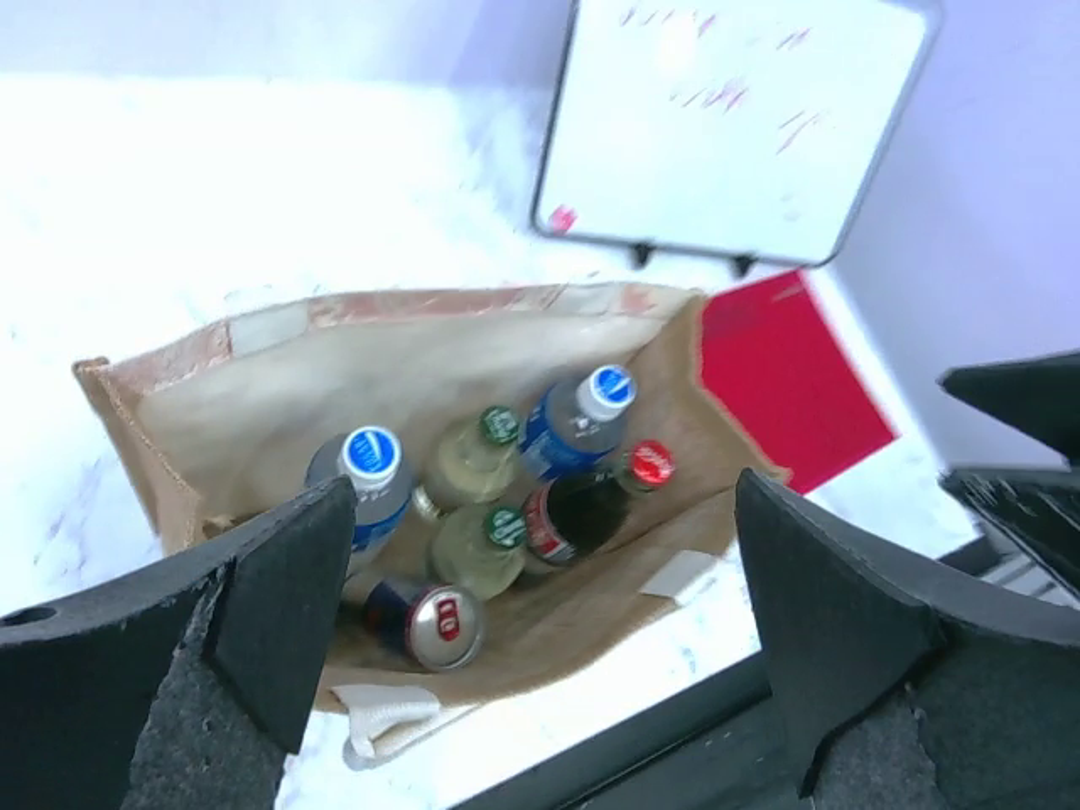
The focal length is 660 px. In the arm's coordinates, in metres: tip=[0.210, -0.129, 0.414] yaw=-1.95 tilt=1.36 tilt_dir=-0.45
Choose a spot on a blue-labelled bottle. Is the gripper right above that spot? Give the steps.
Blue-labelled bottle: at (576, 426)
Going straight down, the gripper lands at: (375, 650)
Offset right in the picture ≈ 0.107 m
Offset up in the picture ≈ 0.139 m
Picture right, in the arm's axes = (cos(yaw), sin(yaw)) = (cos(-1.95), sin(-1.95)) = (-0.370, -0.929)
Picture up, in the arm's axes = (-sin(yaw), cos(yaw)) = (0.929, -0.370)
Move = offset right × picture right + offset up × picture up = 0.107 × (-0.370, -0.929) + 0.139 × (0.929, -0.370) = (0.090, -0.151) m
Target = tip + move = (0.210, -0.129) + (0.090, -0.151) = (0.300, -0.280) m
Distance to move = √(0.090² + (-0.151)²) = 0.176 m
Lined up (within 0.02 m)? 0.176 ≥ 0.02, so no
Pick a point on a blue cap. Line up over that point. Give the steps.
Blue cap: at (373, 448)
Going straight down, the gripper lands at: (375, 650)
Offset right in the picture ≈ -0.025 m
Offset up in the picture ≈ 0.087 m
Picture right, in the arm's axes = (cos(yaw), sin(yaw)) = (cos(-1.95), sin(-1.95)) = (-0.370, -0.929)
Picture up, in the arm's axes = (-sin(yaw), cos(yaw)) = (0.929, -0.370)
Move = offset right × picture right + offset up × picture up = -0.025 × (-0.370, -0.929) + 0.087 × (0.929, -0.370) = (0.090, -0.009) m
Target = tip + move = (0.210, -0.129) + (0.090, -0.009) = (0.300, -0.138) m
Distance to move = √(0.090² + (-0.009)²) = 0.090 m
Already lined up (within 0.02 m)? 0.090 ≥ 0.02, so no
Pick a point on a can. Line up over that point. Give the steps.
Can: at (432, 623)
Going straight down, the gripper lands at: (375, 650)
Offset right in the picture ≈ 0.027 m
Offset up in the picture ≈ 0.011 m
Picture right, in the arm's axes = (cos(yaw), sin(yaw)) = (cos(-1.95), sin(-1.95)) = (-0.370, -0.929)
Picture up, in the arm's axes = (-sin(yaw), cos(yaw)) = (0.929, -0.370)
Move = offset right × picture right + offset up × picture up = 0.027 × (-0.370, -0.929) + 0.011 × (0.929, -0.370) = (0.000, -0.029) m
Target = tip + move = (0.210, -0.129) + (0.000, -0.029) = (0.210, -0.158) m
Distance to move = √(0.000² + (-0.029)²) = 0.029 m
Already lined up (within 0.02 m)? 0.029 ≥ 0.02, so no
